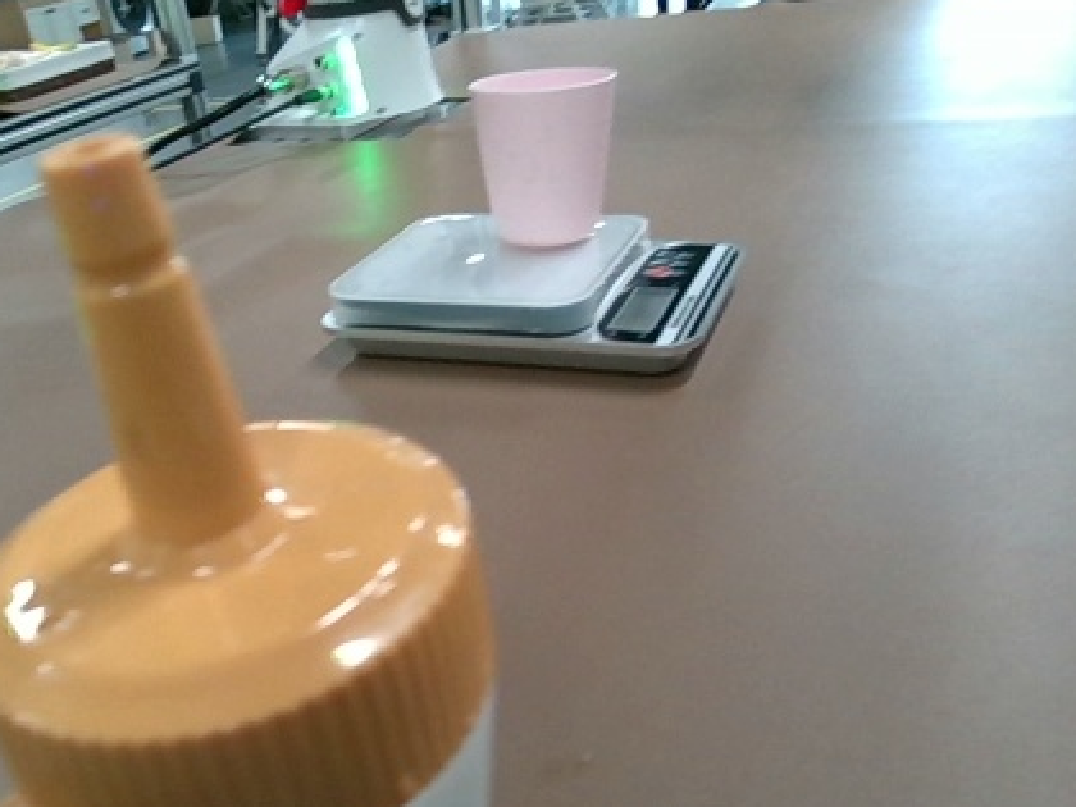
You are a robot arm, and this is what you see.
### How wide does the hand have to open to take the pink cup at (541, 119)? A rough figure will do.
65mm

### Give me the longest visible dimension of the pink cup at (541, 119). A rough figure will do.
100mm

### Now determine: the orange cap at (229, 649) or the scale at (616, 303), which is farther from the camera?
the scale

